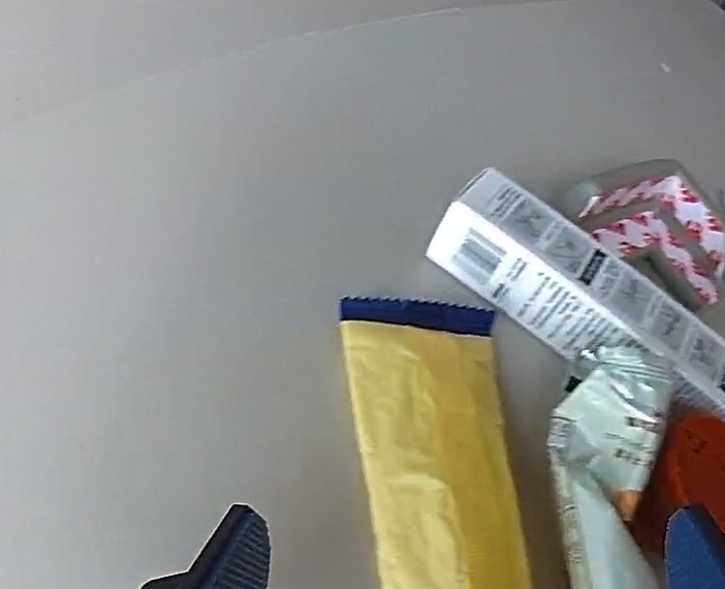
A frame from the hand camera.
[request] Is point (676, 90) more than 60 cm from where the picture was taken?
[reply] No
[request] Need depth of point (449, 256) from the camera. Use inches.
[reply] 8.0 in.
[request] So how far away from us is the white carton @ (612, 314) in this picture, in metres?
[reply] Maybe 0.180 m.
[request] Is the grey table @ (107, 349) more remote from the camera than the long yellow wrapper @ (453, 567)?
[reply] Yes
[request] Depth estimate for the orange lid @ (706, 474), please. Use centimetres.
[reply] 14.9 cm.
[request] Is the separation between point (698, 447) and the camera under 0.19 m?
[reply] Yes
